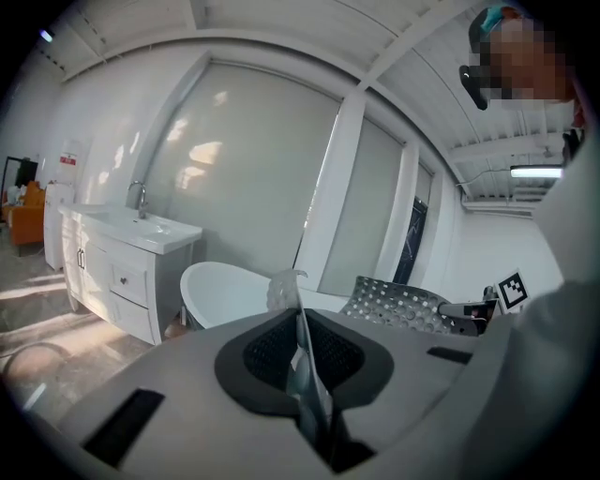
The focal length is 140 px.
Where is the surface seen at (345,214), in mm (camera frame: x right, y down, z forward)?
(479, -264, 1382)

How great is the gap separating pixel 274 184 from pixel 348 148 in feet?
2.543

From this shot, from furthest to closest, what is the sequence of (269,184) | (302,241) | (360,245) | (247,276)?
(360,245) → (302,241) → (269,184) → (247,276)

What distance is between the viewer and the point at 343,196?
3.950 ft

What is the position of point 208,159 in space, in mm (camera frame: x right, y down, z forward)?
(-760, -685, 994)

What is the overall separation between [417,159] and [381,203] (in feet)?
2.799

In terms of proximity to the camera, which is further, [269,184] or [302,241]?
[302,241]

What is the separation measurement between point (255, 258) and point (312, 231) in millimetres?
556

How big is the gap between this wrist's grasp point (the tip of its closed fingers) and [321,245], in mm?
1117

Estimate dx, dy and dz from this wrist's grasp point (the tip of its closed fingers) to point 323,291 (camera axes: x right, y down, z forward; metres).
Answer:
(0.265, 0.486, 1.330)

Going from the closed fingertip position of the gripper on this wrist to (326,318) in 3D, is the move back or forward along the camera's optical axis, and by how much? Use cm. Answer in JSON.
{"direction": "back", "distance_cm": 2.3}

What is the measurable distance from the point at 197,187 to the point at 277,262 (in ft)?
3.196

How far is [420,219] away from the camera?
1.858 meters

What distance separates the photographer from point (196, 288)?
1.935 feet

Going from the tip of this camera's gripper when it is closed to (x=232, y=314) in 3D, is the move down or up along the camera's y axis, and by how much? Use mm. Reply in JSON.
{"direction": "down", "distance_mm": 460}

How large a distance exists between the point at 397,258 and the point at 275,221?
4.536 feet

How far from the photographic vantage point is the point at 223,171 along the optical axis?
1.046m

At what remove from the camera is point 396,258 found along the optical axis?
1.404 meters

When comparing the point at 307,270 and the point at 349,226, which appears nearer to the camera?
the point at 307,270

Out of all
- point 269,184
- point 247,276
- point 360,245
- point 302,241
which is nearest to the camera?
point 247,276

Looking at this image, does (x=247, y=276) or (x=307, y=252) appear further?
(x=307, y=252)

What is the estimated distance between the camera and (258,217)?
118.3 centimetres

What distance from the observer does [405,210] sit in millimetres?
1400

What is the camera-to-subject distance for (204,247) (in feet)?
3.583

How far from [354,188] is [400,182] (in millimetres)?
740

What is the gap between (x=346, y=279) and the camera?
1.495 m

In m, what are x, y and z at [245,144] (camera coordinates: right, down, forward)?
(-0.459, -0.829, 1.054)
